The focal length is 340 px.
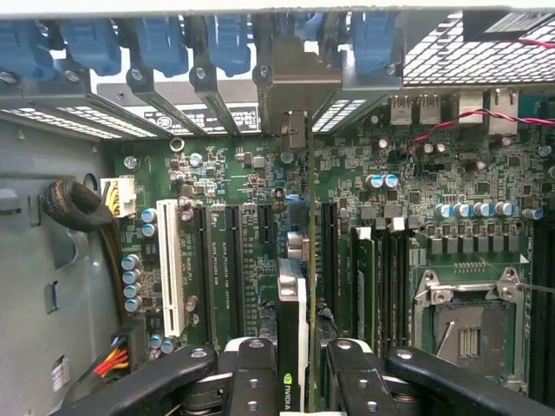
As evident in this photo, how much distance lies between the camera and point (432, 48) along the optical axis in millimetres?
130

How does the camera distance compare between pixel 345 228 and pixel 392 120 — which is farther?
pixel 345 228

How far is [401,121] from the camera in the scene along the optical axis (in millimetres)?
204

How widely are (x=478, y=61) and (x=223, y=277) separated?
0.597 ft

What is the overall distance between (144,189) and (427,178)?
0.184m

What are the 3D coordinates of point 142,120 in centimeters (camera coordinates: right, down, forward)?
(-6.2, -4.2, 15.7)

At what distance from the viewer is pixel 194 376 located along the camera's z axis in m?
0.092

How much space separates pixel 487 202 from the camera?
0.225 meters

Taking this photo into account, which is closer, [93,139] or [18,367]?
[18,367]

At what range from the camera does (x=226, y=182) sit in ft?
0.724

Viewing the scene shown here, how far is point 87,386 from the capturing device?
0.171m

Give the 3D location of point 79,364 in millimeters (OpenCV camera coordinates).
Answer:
(-108, 83, 184)

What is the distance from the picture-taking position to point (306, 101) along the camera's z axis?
132 mm

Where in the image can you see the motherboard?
(416,200)

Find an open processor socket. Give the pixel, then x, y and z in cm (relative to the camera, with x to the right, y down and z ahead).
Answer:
(465, 321), at (12.8, 7.4, 23.0)

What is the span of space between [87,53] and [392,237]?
0.185m

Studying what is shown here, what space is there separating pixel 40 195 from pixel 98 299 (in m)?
0.077

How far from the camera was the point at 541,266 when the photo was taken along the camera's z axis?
22.9 cm

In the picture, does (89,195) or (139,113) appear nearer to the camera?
(139,113)

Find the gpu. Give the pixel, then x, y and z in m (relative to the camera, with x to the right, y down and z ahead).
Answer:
(293, 304), at (0.007, 0.037, 0.135)
